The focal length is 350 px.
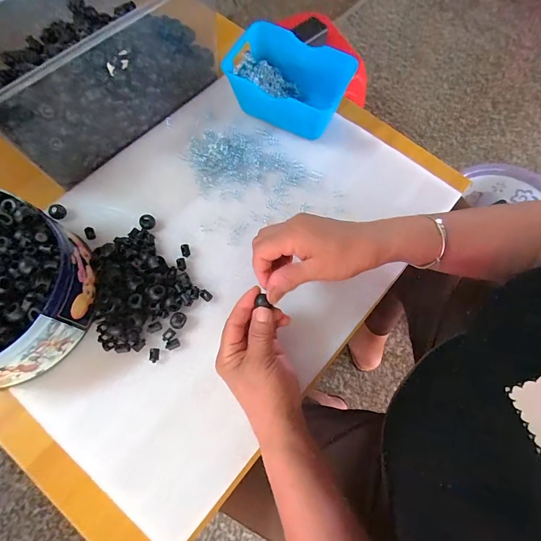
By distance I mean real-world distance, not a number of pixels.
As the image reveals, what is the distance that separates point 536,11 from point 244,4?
1154 millimetres

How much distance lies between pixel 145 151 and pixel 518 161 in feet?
3.85

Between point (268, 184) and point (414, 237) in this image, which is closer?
point (414, 237)

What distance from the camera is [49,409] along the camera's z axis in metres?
0.36

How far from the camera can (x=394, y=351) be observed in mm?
866

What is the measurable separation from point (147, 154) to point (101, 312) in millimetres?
220

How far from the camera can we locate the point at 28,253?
0.34 metres

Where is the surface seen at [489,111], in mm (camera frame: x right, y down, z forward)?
(754, -544, 1151)

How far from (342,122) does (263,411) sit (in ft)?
1.29

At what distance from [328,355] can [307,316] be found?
5.1cm

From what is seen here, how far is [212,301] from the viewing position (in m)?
0.40

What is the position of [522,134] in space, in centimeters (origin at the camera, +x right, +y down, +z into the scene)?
(85.0, -45.8, 111.7)

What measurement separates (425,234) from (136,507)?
369 millimetres

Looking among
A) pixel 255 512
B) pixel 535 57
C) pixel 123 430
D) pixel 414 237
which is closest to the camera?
pixel 414 237

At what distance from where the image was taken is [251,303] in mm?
334

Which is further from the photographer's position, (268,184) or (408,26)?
(408,26)

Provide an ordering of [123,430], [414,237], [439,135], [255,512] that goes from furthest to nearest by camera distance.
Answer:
[439,135], [255,512], [123,430], [414,237]

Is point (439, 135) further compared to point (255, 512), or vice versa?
point (439, 135)

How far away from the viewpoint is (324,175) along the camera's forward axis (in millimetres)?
453

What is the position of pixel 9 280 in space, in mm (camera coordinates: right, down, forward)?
(-231, 10, 332)

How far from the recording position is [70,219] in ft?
1.44

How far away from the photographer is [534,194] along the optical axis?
2.323 ft

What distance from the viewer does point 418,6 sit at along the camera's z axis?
1304 millimetres
